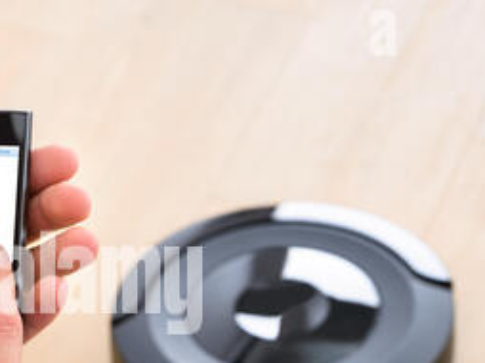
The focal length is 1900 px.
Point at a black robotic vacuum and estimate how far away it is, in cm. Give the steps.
Position in the image: (285, 337)
Edge pixels: (117, 348), (453, 318)
Size in pixels = √((453 − 117)² + (348 − 318)²) = 337 px
Physical size ≈ 34.0 cm
Depth = focal length × physical size ÷ size in pixels = 1900 × 34.0 ÷ 337 = 191.7 cm
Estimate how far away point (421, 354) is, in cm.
186.1
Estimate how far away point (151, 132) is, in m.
2.252
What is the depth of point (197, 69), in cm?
231.7
